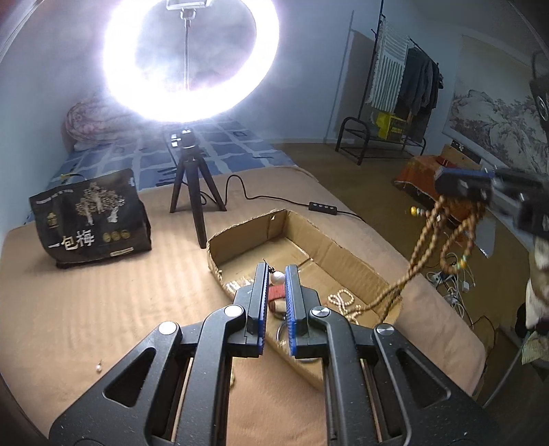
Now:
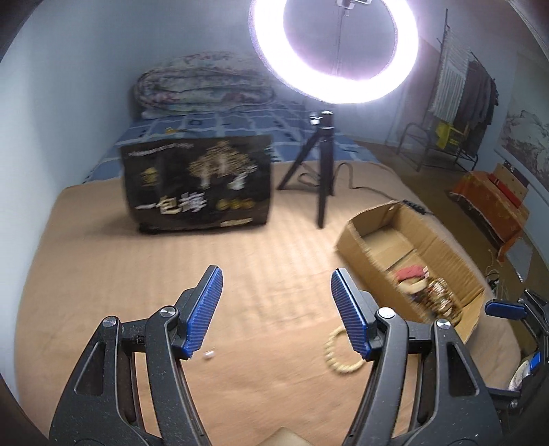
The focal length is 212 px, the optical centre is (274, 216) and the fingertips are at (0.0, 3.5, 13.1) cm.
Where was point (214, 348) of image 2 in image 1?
[102, 363]
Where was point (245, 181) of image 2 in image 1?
[118, 215]
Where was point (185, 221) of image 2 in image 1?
[84, 254]
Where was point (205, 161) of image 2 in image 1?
[85, 202]
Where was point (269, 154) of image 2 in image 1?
[134, 185]
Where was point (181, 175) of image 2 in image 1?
[73, 216]
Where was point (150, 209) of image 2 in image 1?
[58, 247]
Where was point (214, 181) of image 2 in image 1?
[96, 217]
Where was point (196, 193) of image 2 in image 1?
[85, 230]
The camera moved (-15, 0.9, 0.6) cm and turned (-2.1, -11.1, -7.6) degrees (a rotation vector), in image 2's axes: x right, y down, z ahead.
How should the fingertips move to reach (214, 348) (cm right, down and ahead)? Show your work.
Match in image 1: (102, 363)
Lens distortion: too large to triangulate
Depth ≈ 20.2 cm
Right of the camera ≈ -7.0 cm
Down from the camera ≈ 15.2 cm
From the fingertips = (right, down, depth) - fingertips = (-7.0, 15.2, 20.2) - (0.0, 3.5, 13.1) = (-7.0, 11.7, 7.1) cm
Is that point where the fingertips would close? no
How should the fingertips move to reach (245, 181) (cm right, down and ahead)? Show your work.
Match in image 1: (118, 215)
Lens distortion: too large to triangulate
Depth ≈ 31.7 cm
Right of the camera ≈ -4.5 cm
Down from the camera ≈ -5.4 cm
From the fingertips = (right, down, depth) - fingertips = (-4.5, -5.4, 31.7) - (0.0, 3.5, 13.1) = (-4.5, -8.9, 18.6) cm
Is that point where the fingertips would close? no
